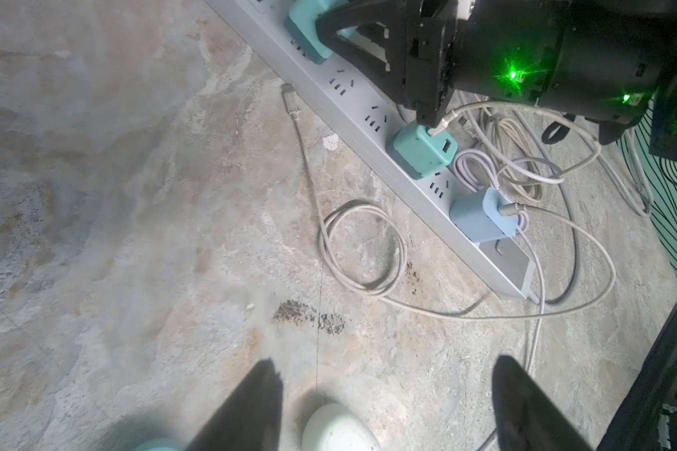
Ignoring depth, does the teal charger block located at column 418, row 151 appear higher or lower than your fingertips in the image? higher
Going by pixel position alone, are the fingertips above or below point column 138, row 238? below
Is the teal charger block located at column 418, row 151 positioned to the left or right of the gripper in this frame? right
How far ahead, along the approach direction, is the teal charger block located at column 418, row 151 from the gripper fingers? ~189mm
